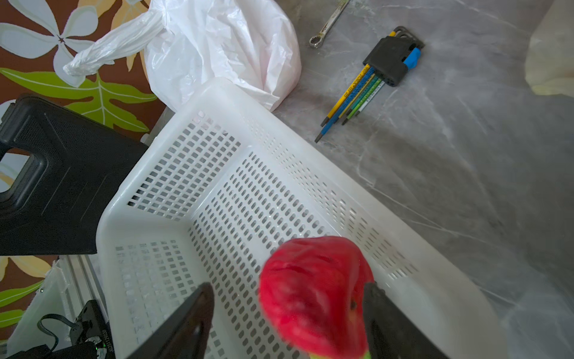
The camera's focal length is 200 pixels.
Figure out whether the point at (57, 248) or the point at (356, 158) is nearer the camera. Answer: The point at (356, 158)
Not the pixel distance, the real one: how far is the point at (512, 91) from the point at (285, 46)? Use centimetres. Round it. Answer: 25 centimeters
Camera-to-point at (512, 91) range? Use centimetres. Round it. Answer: 21 centimeters
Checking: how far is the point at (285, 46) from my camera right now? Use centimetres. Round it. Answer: 25 centimeters
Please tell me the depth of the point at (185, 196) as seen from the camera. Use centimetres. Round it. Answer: 33 centimeters
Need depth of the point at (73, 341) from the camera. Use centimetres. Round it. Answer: 37 centimeters
